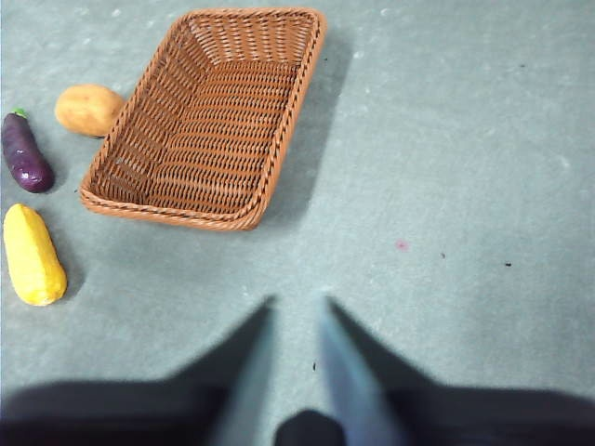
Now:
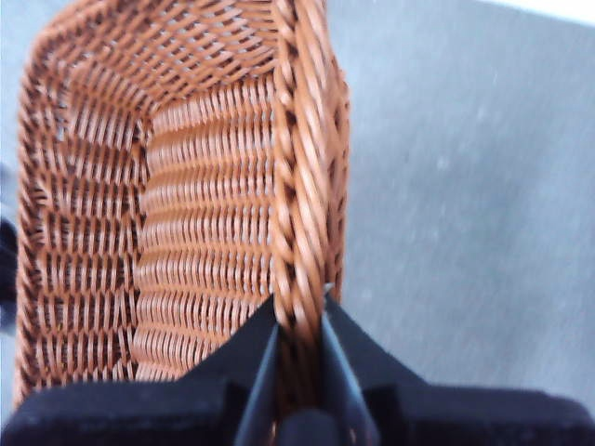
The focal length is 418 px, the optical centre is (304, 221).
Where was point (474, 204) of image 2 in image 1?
[387, 78]
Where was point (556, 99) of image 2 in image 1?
out of view
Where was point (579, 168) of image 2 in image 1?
[471, 30]
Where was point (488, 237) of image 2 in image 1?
[404, 99]
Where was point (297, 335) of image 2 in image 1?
moved
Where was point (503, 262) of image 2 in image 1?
[422, 114]
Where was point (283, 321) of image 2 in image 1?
moved
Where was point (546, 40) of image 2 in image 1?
out of view
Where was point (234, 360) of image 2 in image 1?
on the gripper
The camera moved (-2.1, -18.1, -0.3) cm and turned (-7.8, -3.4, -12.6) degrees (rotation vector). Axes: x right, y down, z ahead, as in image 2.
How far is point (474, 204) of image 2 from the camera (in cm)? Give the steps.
Match in image 1: (387, 78)
Lens distortion: small
Without the rotation = (387, 78) rotated by (7.8, 3.4, 12.6) degrees = (456, 35)
Parallax in y = 35 - 204 = -169 px
Pixels from centre = 35 - 221 = -186 px
Depth = (focal length · move down - pixels from centre · move ahead) / parallax = (418 · (-18.1) - (-186) · (-0.3)) / (-169) = (-7565.8 - 55.8) / (-169) = -7621.6 / (-169) = 45.1 cm
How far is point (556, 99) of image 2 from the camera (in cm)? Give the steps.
Match in image 1: out of view, so can't triangulate
Estimated depth ≈ 49.2 cm
